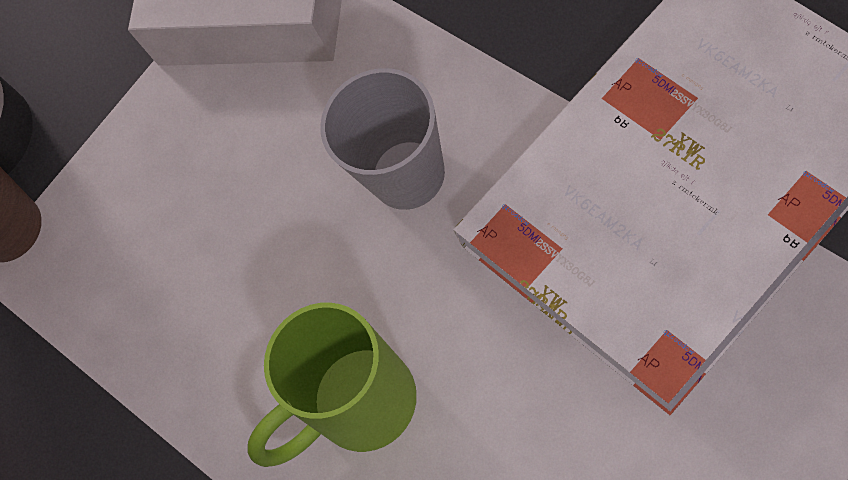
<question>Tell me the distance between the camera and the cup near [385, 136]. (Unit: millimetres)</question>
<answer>791mm</answer>
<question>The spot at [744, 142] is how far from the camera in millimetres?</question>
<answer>720mm</answer>
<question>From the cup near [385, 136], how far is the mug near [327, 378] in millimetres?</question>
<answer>164mm</answer>
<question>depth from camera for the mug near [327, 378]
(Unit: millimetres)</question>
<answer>754mm</answer>
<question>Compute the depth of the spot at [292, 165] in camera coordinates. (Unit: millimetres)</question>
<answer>820mm</answer>
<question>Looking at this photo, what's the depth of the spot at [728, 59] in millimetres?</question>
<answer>741mm</answer>
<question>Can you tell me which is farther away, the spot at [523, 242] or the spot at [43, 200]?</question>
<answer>The spot at [43, 200]</answer>
